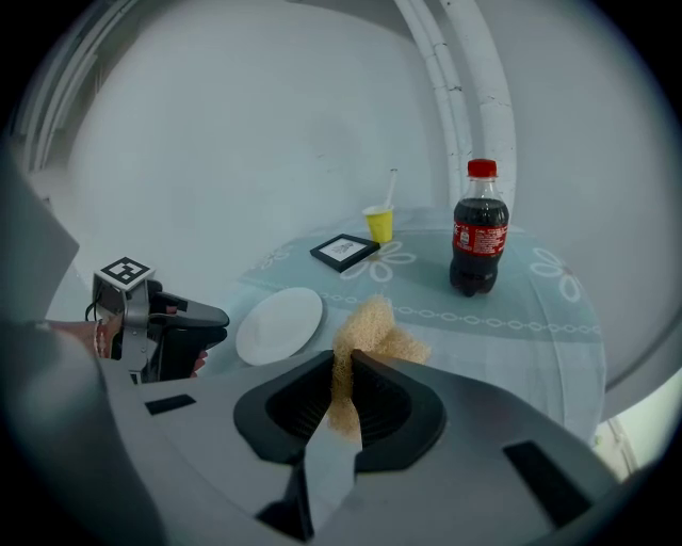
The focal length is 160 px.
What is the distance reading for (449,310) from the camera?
0.573ft

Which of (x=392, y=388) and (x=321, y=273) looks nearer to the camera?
(x=392, y=388)

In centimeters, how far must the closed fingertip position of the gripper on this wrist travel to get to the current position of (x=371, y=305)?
4.3

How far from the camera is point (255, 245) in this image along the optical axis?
0.817 metres

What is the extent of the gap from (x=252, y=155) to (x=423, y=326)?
893 millimetres

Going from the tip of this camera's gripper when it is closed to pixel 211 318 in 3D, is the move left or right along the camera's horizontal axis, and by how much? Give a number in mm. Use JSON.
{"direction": "left", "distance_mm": 170}

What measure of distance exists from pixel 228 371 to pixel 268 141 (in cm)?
84.3

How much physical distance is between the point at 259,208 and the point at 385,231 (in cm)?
66.9

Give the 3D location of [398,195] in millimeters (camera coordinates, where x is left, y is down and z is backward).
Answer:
(-275, -379, -729)

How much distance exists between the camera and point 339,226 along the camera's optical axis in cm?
57.6

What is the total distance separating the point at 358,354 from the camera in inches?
3.75

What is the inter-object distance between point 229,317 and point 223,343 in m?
0.075

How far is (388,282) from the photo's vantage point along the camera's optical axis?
0.828ft

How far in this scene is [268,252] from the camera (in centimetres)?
84.2

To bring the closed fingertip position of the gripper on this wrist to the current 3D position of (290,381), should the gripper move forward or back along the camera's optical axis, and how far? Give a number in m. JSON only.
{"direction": "back", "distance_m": 0.042}

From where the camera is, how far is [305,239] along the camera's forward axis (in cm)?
57.1

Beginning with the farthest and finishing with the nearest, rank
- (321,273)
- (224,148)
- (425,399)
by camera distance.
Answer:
(224,148) > (321,273) > (425,399)

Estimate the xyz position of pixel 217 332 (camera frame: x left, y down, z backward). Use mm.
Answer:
(171, 82, -182)

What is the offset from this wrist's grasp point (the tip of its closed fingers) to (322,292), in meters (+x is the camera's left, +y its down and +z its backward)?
(0.028, -0.017, -0.172)

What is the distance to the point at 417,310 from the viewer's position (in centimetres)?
19.1

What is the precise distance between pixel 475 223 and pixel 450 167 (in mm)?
488

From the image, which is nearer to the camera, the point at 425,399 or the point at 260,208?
the point at 425,399

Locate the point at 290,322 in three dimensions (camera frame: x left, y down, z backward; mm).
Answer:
(78, 76, -231)

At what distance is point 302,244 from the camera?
1.747ft

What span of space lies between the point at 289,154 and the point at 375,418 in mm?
854

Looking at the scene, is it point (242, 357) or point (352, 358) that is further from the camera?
point (242, 357)

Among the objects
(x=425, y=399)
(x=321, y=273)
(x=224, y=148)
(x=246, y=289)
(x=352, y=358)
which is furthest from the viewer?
(x=224, y=148)
